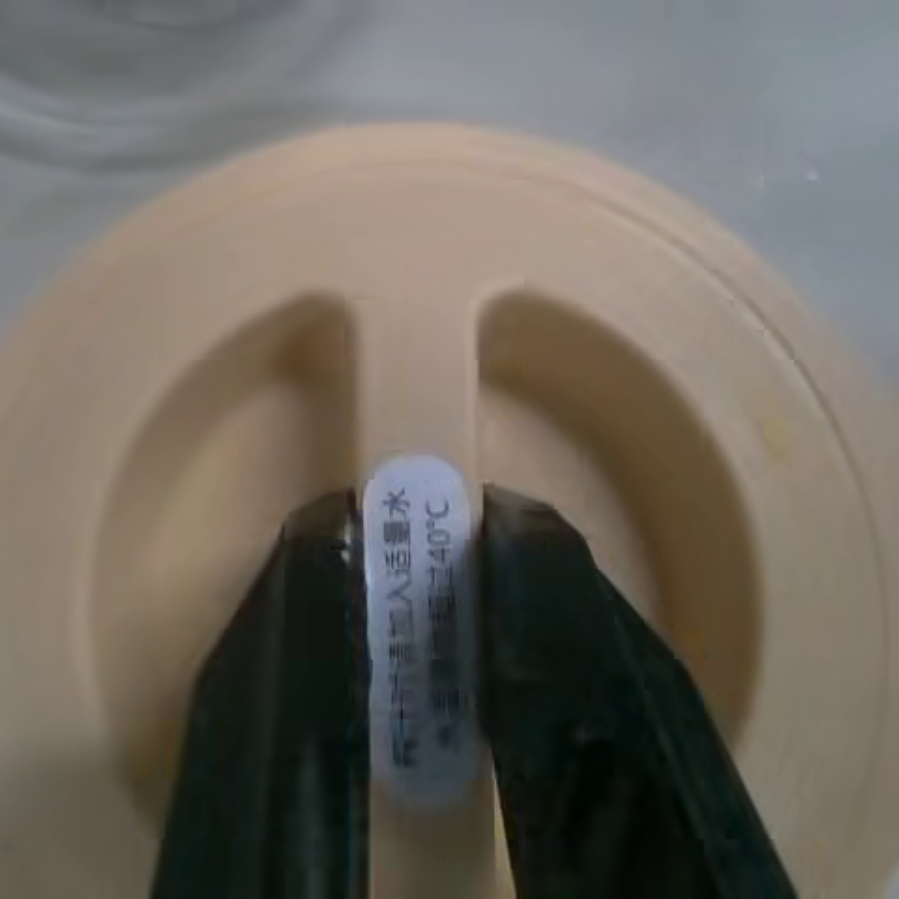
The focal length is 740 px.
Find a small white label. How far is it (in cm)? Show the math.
Location: (414, 639)
Edge pixels: (415, 455), (427, 805)
Apparent span = √((427 − 415)² + (805 − 455)²) = 350 px
Physical span ≈ 4.0 cm
Distance from the camera = focal length × physical span / apparent span = 740 × 4.0 / 350 = 8.5 cm
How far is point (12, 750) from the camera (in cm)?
8.7
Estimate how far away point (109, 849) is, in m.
0.082
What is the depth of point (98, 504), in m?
0.096
